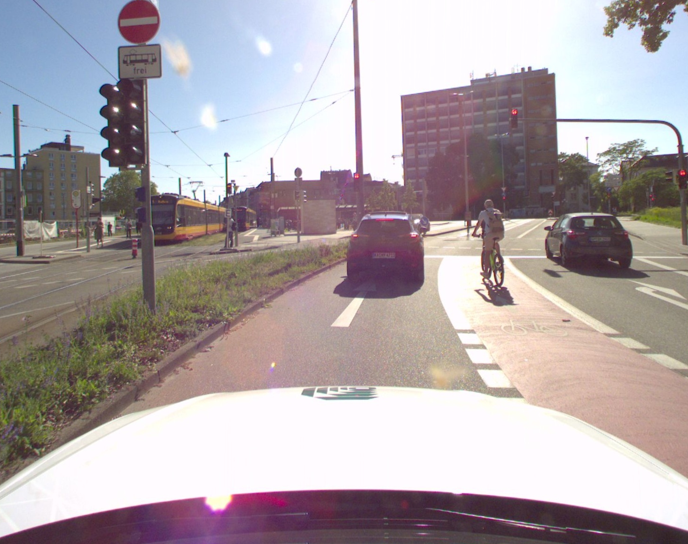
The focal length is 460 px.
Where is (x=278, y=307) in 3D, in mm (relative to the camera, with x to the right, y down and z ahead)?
(-1101, 552, 7637)

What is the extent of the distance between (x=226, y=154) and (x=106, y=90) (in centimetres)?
1641

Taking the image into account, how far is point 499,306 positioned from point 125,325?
557cm

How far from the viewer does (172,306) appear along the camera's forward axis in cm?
605

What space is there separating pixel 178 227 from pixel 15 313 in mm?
23926

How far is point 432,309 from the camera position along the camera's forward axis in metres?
7.51

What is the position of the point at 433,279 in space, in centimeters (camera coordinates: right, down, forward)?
(207, 13, 1083)

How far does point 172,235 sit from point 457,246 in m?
19.3

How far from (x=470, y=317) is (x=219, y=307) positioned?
367cm

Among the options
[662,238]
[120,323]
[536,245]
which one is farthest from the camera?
[662,238]

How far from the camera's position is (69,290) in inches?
417

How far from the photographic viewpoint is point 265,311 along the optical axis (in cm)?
747

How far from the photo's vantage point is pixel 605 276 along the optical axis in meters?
11.0

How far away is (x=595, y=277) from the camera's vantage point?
10915 mm

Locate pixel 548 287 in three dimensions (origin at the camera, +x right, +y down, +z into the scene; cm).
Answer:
(417, 27, 958)

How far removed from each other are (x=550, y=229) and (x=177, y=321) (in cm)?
1274

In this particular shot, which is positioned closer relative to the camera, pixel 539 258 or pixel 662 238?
pixel 539 258

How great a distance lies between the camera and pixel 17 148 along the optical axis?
20.9m

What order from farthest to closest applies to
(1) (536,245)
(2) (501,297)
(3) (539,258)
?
(1) (536,245), (3) (539,258), (2) (501,297)

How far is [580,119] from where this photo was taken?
19036mm

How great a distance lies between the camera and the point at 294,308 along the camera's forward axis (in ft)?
24.6

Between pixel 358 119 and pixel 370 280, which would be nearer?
pixel 370 280

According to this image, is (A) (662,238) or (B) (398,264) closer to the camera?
(B) (398,264)
